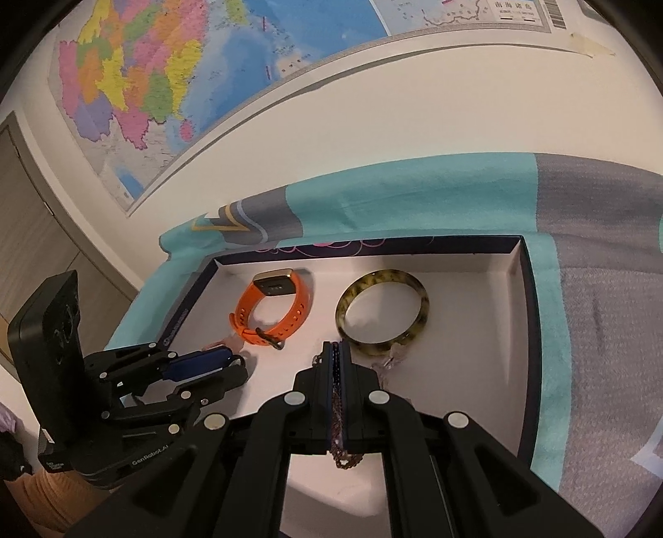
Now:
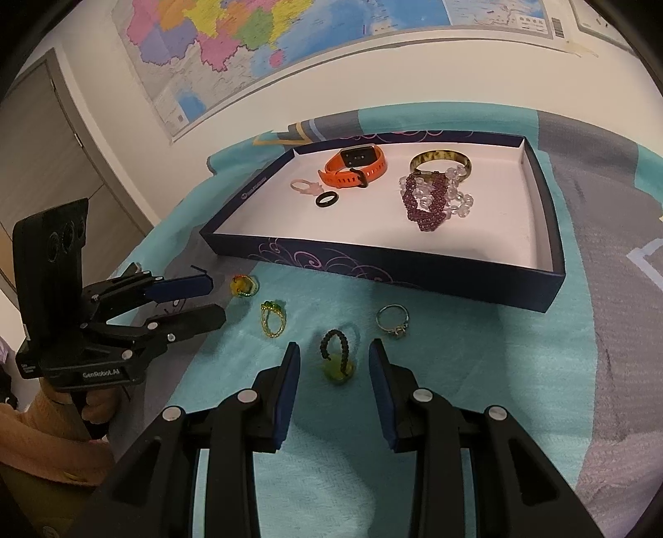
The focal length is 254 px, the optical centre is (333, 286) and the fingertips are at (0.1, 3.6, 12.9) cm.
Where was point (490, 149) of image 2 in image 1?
[464, 257]
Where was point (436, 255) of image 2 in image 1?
out of view
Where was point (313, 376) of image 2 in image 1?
out of view
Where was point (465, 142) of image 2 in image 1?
[424, 252]
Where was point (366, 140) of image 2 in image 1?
[285, 255]
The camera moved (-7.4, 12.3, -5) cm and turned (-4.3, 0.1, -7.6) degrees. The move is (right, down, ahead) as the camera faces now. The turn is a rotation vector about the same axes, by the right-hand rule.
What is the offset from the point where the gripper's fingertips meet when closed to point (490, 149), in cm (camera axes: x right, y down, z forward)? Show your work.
Same point in image 1: (464, 257)
Lens distortion: too large to triangulate
Depth: about 19.3 cm
Right of the camera: about 15.9 cm
Down from the camera: about -13.9 cm
From the fingertips = (right, down, depth) - fingertips = (15.9, -13.9, 19.3) - (0.1, 3.6, 12.9) = (15.8, -17.5, 6.4) cm
Would closing now pinch that exact spot? no
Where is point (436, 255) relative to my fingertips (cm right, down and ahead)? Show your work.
Same point in image 1: out of view, so can't triangulate
Depth: about 11.5 cm
Right of the camera: about 5.0 cm
Down from the camera: about -1.5 cm
From the fingertips = (right, down, depth) - fingertips = (5.0, -1.5, 11.5) - (0.1, 3.6, 12.9) = (4.9, -5.1, -1.4) cm
Would closing now pinch that exact spot? no
